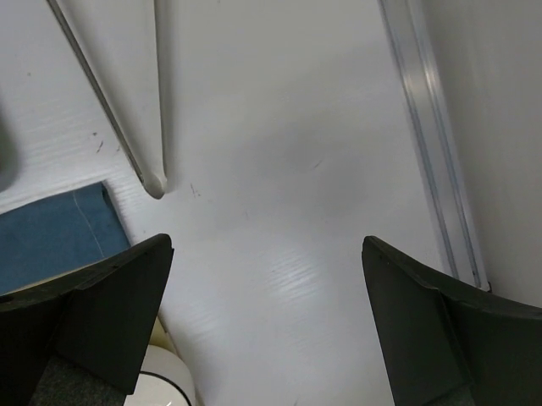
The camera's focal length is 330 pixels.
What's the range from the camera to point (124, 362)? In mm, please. 105 millimetres
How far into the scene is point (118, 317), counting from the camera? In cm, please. 10.2 centimetres
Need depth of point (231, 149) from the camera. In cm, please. 31.0 centimetres
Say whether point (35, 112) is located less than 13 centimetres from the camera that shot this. No
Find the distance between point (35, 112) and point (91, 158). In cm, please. 5.3 centimetres
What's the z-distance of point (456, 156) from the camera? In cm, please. 37.9 centimetres
